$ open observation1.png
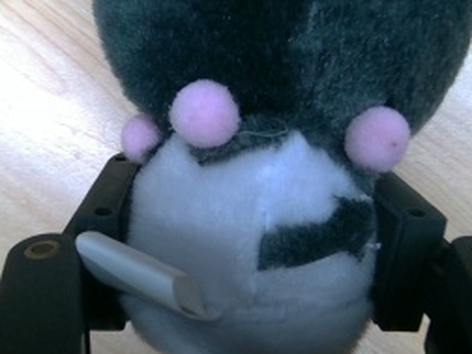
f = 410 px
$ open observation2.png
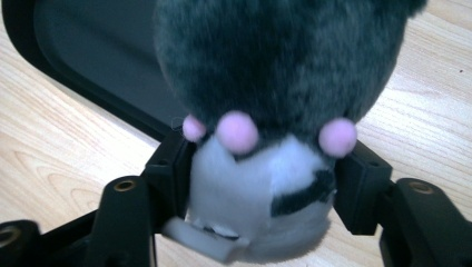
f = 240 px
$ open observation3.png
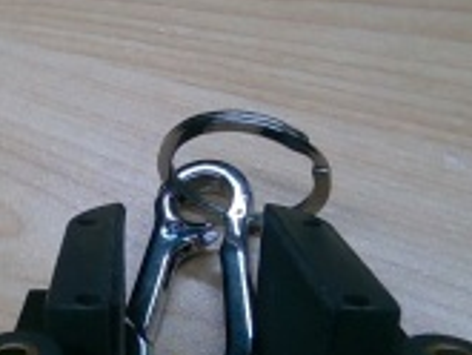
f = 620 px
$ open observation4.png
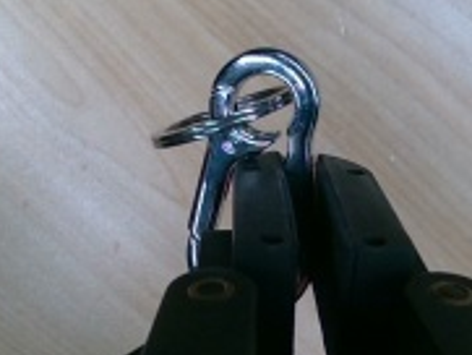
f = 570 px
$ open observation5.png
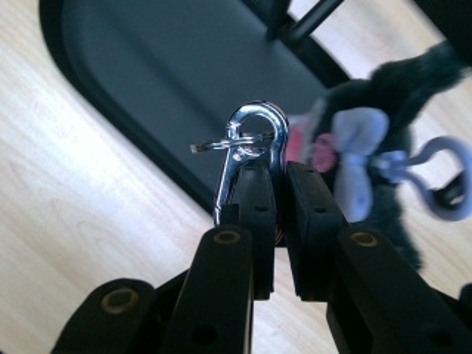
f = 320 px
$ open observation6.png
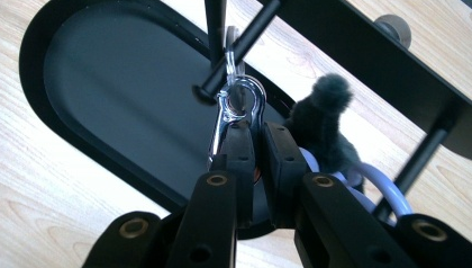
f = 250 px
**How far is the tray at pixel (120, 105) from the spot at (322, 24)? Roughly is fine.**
9 in.

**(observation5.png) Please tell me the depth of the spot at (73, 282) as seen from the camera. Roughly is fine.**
11 in.

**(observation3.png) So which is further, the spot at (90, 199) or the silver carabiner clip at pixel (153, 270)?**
The spot at (90, 199).

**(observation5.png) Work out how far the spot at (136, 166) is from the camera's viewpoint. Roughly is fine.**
11 in.

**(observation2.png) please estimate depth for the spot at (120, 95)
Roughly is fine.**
9 in.

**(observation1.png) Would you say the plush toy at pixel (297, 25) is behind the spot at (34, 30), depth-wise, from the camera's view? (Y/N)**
N.

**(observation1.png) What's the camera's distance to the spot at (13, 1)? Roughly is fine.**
5 in.

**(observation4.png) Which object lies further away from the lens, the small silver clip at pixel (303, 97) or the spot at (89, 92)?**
The spot at (89, 92).

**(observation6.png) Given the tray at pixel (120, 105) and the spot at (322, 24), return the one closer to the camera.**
The spot at (322, 24).

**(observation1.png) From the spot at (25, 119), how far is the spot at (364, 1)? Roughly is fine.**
5 in.

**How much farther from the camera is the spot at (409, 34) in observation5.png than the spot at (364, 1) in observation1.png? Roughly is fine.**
8 in.

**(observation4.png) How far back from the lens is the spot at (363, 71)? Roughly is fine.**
8 in.

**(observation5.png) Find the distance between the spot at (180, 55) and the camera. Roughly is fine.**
11 in.

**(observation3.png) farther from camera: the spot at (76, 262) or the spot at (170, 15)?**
The spot at (170, 15).

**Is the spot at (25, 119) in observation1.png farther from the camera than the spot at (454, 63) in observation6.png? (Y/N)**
N.

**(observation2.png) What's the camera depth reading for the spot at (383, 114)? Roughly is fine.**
8 in.

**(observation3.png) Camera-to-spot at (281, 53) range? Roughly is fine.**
6 in.

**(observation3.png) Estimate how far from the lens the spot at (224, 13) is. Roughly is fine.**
6 in.

